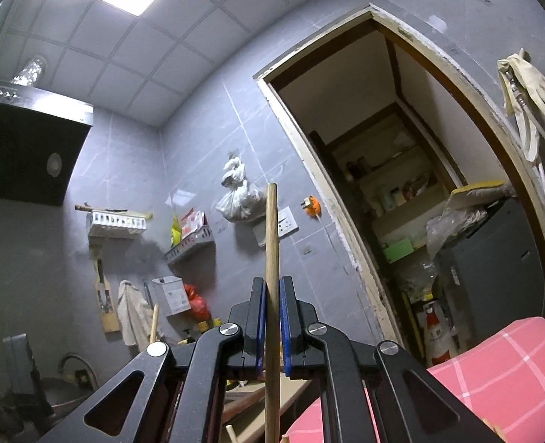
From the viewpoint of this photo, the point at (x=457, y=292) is 0.87 m away.
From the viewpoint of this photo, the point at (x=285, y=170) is 0.87 m away.
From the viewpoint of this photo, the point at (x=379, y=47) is 1.17 m away.
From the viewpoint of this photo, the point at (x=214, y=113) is 1.12 m away.
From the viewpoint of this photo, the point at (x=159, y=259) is 0.99 m away.
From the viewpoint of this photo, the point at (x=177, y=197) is 1.19 m away.
